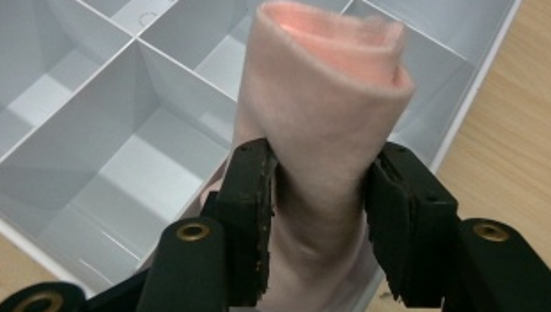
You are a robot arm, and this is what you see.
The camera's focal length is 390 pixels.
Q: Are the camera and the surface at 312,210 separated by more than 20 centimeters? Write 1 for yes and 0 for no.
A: 0
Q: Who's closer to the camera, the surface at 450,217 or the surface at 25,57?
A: surface at 450,217
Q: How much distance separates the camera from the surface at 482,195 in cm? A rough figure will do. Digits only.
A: 21
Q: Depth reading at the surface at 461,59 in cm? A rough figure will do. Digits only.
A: 16
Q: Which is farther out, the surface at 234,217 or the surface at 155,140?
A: surface at 155,140
